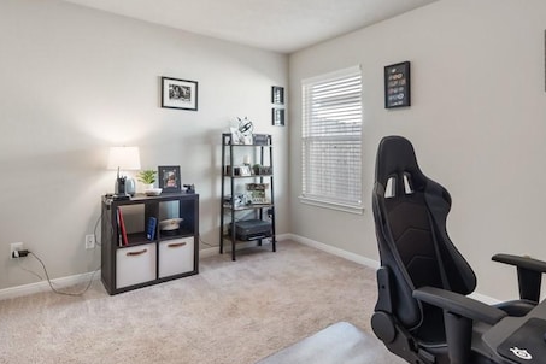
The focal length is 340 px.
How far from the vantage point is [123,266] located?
280 centimetres

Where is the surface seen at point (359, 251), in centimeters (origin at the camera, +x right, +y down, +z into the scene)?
(91, 73, 363)

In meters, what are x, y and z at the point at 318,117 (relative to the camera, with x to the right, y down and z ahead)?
(0.54, -0.78, 4.07)

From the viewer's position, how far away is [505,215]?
8.50 feet

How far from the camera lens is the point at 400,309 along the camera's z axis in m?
1.31

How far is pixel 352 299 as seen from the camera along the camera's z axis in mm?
2736

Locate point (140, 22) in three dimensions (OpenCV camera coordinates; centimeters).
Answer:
(-130, -156, 318)

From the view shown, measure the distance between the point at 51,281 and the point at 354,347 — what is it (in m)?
2.50

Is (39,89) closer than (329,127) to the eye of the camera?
Yes

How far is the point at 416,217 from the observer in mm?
1554

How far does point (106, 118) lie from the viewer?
3048 mm

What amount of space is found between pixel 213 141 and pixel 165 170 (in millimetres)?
693

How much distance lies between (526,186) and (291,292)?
1.91 m

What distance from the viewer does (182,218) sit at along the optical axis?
329cm

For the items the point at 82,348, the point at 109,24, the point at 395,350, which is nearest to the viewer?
the point at 395,350

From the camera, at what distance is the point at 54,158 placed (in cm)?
281

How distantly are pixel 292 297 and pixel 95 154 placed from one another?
2149 millimetres

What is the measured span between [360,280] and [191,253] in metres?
1.60

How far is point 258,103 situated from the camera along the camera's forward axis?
4112mm

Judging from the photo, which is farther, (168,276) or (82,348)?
(168,276)

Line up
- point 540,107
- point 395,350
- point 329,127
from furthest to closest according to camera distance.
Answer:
point 329,127 > point 540,107 > point 395,350

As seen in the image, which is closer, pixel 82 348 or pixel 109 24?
pixel 82 348

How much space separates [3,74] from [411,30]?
3.45 m
